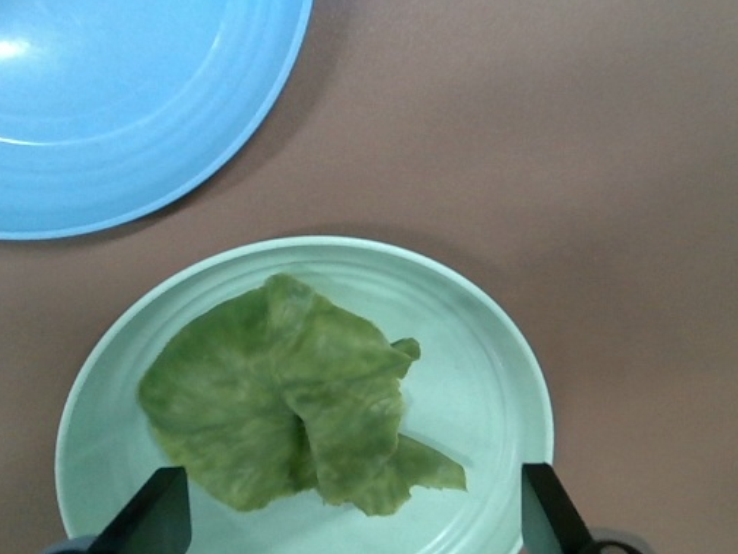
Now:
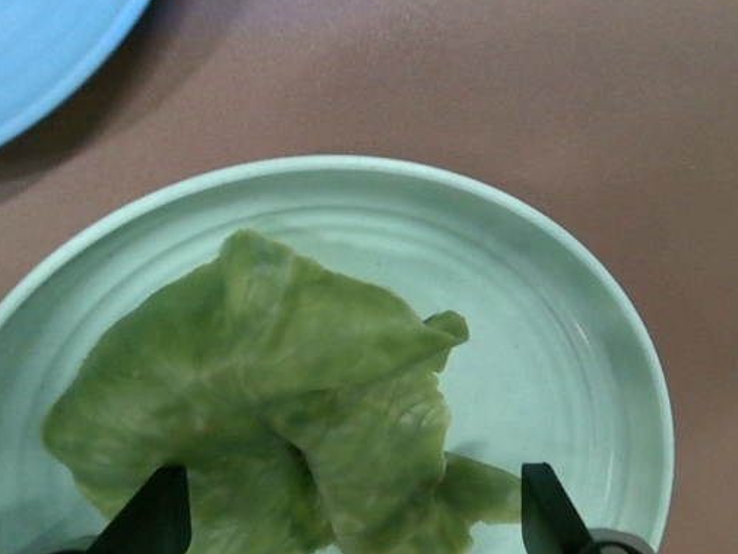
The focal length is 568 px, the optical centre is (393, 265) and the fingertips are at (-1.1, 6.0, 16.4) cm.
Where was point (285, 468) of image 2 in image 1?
[291, 431]
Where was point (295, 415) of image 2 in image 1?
[302, 396]
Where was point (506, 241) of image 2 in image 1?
[454, 298]
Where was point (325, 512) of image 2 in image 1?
[312, 463]
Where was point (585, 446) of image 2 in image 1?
[497, 442]
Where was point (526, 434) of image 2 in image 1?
[458, 429]
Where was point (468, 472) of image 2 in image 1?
[413, 449]
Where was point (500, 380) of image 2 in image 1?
[443, 389]
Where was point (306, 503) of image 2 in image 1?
[301, 456]
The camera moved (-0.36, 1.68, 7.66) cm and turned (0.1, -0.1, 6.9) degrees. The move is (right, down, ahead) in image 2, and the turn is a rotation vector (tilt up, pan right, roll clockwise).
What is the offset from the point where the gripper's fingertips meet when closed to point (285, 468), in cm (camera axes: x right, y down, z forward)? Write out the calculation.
Match in image 1: (291, 431)
Lens distortion: small
Corrected for the turn = (291, 431) rotated by (-0.1, 0.1, -6.9) degrees = (313, 443)
Disparity in x = 313 - 285 = 28 px
Pixels from centre = 313 - 393 = -80 px
Depth = (focal length * move right - pixels from centre * move ahead) / disparity = (568 * (-0.36) - (-80) * 7.66) / 28 = (-204.48 - (-612.8)) / 28 = 408.32 / 28 = 14.6 cm
Right of the camera = (x - centre x) * depth / focal length = (285 - 393) * 14.6 / 568 = -2.8 cm
Down from the camera = (y - centre y) * depth / focal length = (468 - 265) * 14.6 / 568 = 5.2 cm
Offset = (right, down, depth) - fingertips = (-2.8, 5.2, 14.6) - (-1.1, 6.0, 16.4) = (-1.7, -0.8, -1.8) cm
Between the fingers? yes
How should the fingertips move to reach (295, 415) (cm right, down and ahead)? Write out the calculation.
Match in image 1: (302, 396)
Lens distortion: small
Corrected for the turn = (302, 396) rotated by (-0.1, 0.1, -6.9) degrees = (319, 407)
Disparity in x = 319 - 295 = 24 px
Pixels from centre = 319 - 393 = -74 px
Depth = (focal length * move right - pixels from centre * move ahead) / disparity = (568 * (-0.36) - (-74) * 7.66) / 24 = (-204.48 - (-566.84)) / 24 = 362.36 / 24 = 15.1 cm
Right of the camera = (x - centre x) * depth / focal length = (295 - 393) * 15.1 / 568 = -2.6 cm
Down from the camera = (y - centre y) * depth / focal length = (415 - 265) * 15.1 / 568 = 4.0 cm
Offset = (right, down, depth) - fingertips = (-2.6, 4.0, 15.1) - (-1.1, 6.0, 16.4) = (-1.5, -2.0, -1.3) cm
Between the fingers? no
